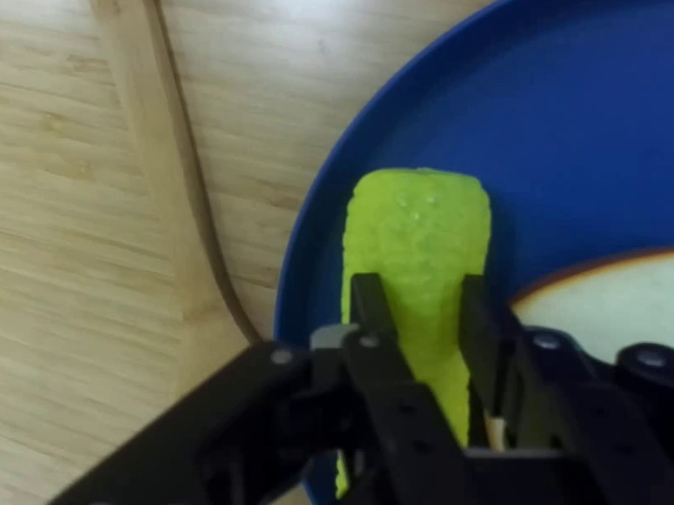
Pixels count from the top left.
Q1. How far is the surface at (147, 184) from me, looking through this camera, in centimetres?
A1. 22.5

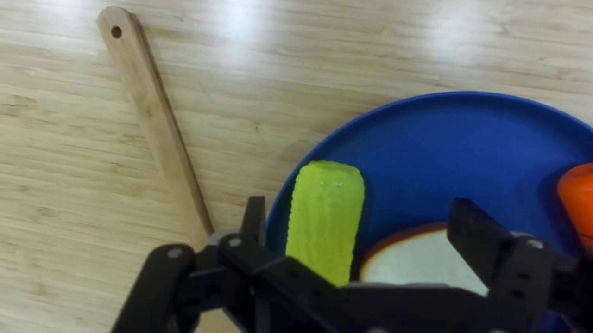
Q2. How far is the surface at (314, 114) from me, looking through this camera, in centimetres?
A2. 22.3

